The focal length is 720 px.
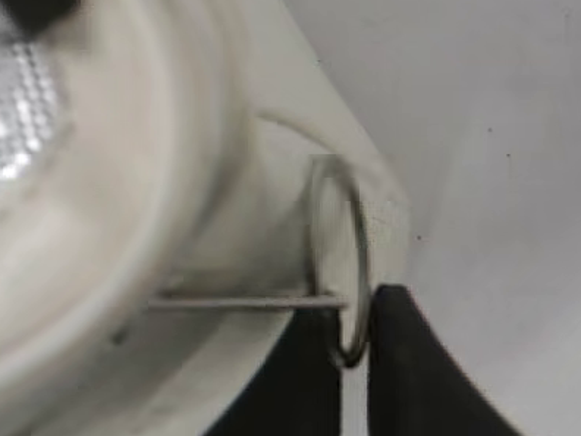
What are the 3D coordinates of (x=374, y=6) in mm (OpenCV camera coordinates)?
(23, -58, 193)

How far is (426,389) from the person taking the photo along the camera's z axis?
86 mm

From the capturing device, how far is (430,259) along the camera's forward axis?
180mm

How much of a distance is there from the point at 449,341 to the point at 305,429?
10.4 centimetres

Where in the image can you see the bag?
[109,313]

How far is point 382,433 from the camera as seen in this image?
0.098m

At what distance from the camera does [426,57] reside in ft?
0.617

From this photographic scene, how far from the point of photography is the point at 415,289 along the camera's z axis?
181 mm

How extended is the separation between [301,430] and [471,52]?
0.439 feet

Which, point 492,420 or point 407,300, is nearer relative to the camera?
point 492,420

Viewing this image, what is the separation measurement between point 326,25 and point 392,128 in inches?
1.38

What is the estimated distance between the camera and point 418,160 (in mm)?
185

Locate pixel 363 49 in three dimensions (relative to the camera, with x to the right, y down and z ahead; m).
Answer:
(0.020, -0.046, 0.193)

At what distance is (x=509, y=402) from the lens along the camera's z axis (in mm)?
171

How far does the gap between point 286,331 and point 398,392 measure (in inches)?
0.85

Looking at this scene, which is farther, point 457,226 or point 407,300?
point 457,226

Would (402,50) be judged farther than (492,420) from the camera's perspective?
Yes

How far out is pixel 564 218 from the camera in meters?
0.174
